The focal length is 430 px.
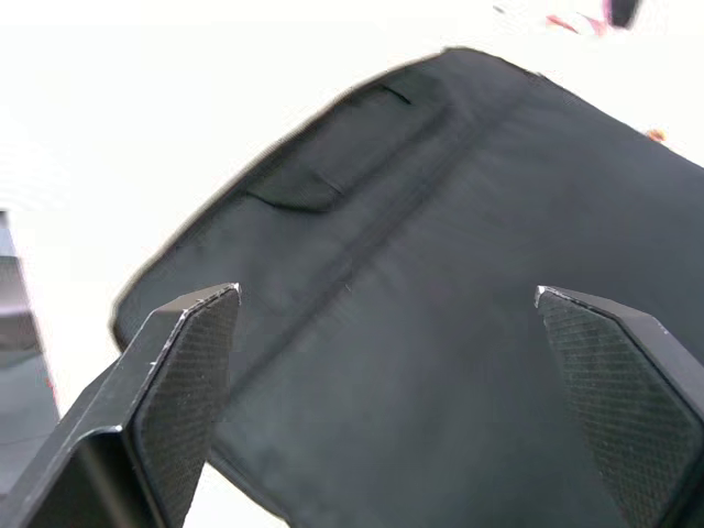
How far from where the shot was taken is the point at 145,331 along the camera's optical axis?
2.88 inches

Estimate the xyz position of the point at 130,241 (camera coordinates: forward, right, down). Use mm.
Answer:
(252, -130, -11)

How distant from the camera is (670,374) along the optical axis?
64mm

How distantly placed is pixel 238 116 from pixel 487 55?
0.752 feet

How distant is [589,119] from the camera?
369mm

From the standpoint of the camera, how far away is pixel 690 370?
65 mm

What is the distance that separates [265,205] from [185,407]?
0.218m

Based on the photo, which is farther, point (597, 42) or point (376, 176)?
point (597, 42)

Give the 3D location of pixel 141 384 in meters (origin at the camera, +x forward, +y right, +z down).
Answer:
(0.062, -0.030, 0.018)

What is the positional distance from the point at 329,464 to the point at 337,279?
3.90 inches

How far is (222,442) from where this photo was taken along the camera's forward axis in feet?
0.629

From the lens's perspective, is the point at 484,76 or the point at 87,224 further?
the point at 484,76

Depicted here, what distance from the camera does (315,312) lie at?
9.27 inches

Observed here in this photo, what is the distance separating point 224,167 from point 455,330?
0.187m

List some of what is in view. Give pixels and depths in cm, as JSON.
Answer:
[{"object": "fabric", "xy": [441, 274], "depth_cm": 25.8}]

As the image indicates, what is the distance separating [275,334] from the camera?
225mm

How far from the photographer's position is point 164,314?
0.255 ft
